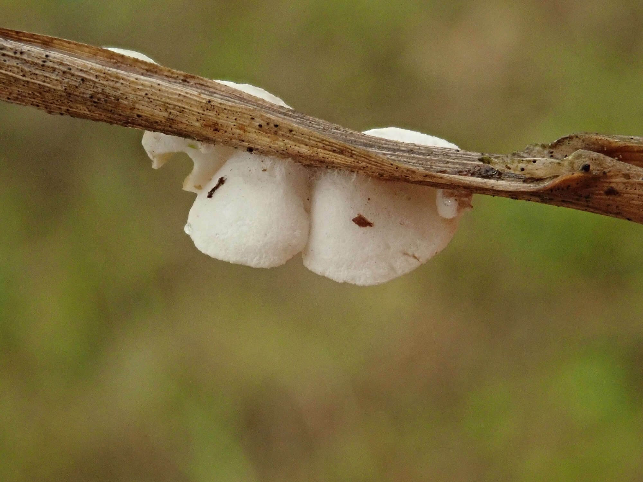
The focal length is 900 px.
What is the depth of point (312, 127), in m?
0.05
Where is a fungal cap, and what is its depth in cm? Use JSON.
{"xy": [375, 222], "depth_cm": 5.2}
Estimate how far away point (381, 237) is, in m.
0.05
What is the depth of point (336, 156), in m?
0.05
